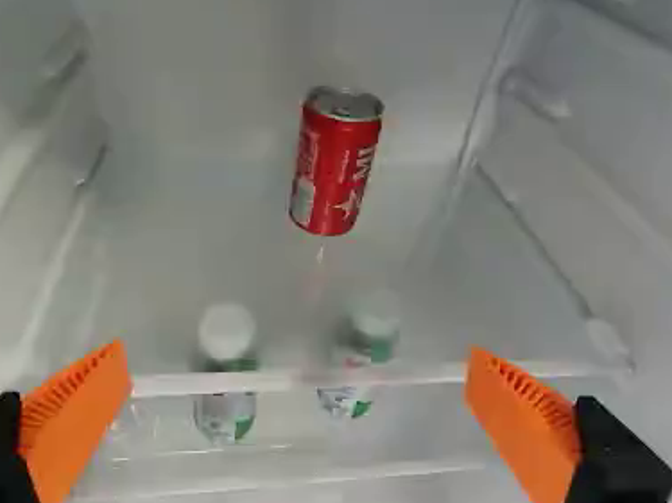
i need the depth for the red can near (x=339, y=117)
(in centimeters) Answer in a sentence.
From the viewpoint of this photo, the red can near (x=339, y=117) is 28.9 centimeters away.

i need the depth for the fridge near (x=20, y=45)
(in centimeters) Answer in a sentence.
From the viewpoint of this photo, the fridge near (x=20, y=45) is 24.5 centimeters away.

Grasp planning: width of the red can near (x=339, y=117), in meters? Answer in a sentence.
A grasp on the red can near (x=339, y=117) requires a jaw opening of about 0.053 meters.

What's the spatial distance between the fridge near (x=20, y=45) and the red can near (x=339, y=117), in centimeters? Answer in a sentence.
A string stretched from the fridge near (x=20, y=45) to the red can near (x=339, y=117) would measure 19.6 centimeters.

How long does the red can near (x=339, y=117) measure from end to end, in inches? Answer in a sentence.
Physically, the red can near (x=339, y=117) is about 4.4 inches in length.

